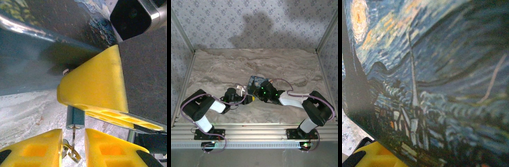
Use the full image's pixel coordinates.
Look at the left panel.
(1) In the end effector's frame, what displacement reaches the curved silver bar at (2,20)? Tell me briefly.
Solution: It needs 2 cm to the left, 7 cm up and 2 cm back.
